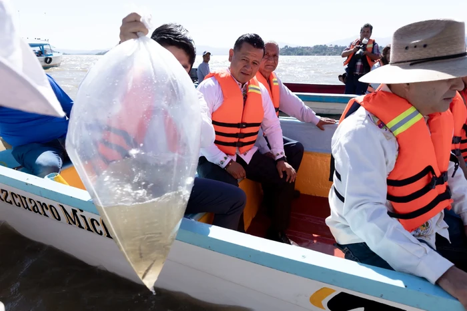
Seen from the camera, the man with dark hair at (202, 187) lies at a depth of 1.84 m.
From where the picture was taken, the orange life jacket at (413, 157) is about 1.45 m away.
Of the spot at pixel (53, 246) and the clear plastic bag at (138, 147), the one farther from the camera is the spot at pixel (53, 246).
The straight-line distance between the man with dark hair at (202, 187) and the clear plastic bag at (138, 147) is 0.74 m.
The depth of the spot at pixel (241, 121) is 2.33 m.
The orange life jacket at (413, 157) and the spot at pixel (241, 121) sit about 1.07 m from each other.
